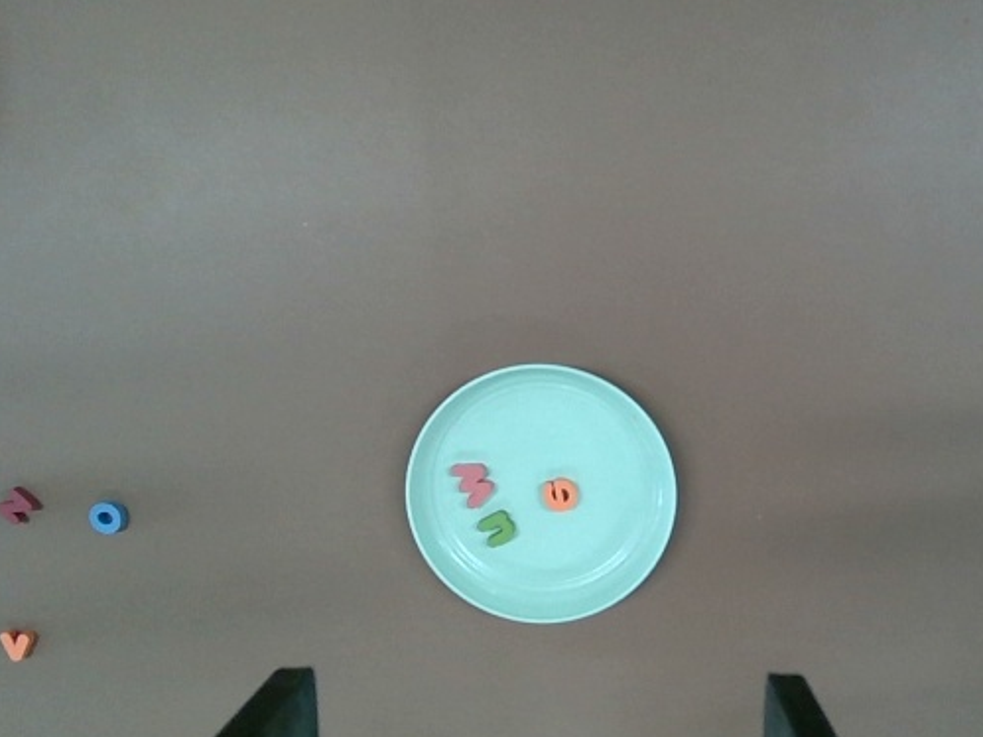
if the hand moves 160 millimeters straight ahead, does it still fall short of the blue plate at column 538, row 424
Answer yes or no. yes
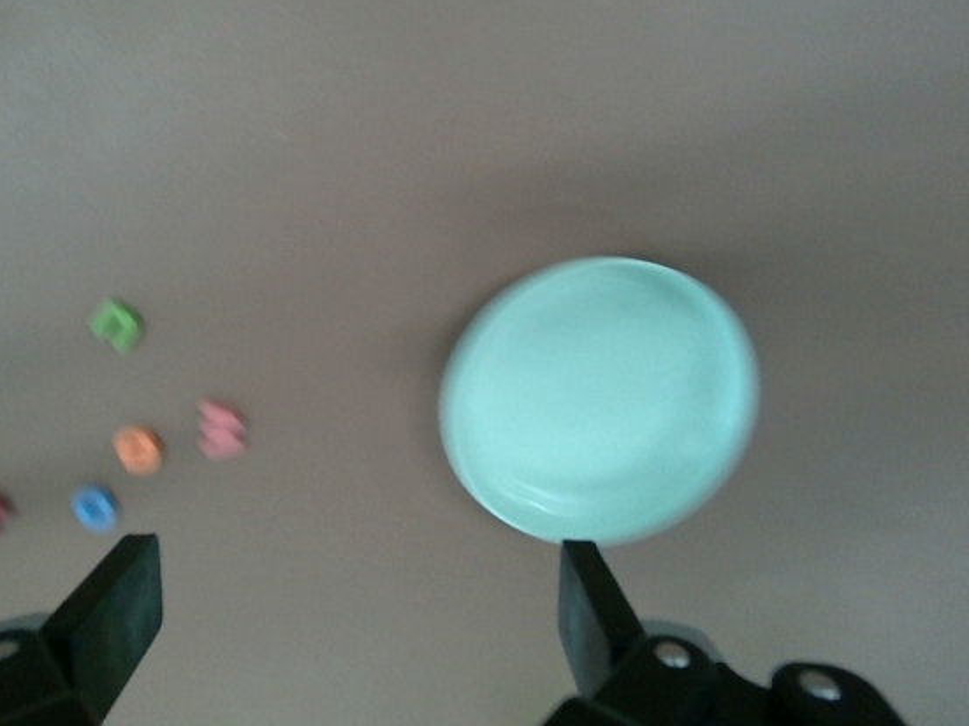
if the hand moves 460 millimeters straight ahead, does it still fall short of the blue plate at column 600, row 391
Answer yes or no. no
